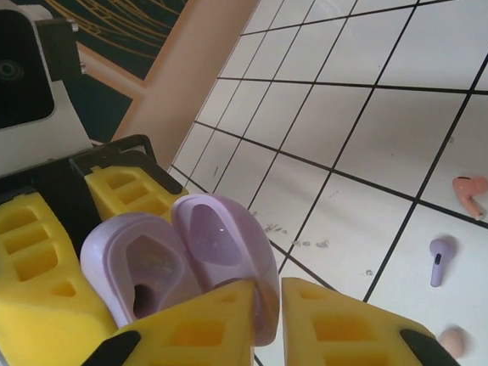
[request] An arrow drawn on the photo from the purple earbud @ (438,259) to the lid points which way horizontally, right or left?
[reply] left
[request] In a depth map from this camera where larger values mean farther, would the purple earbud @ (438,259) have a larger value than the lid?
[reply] yes
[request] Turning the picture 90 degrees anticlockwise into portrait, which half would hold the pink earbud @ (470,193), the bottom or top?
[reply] top
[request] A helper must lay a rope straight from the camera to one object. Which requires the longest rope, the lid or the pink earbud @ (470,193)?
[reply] the pink earbud
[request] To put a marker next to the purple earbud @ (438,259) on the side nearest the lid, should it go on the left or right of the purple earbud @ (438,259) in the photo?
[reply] left
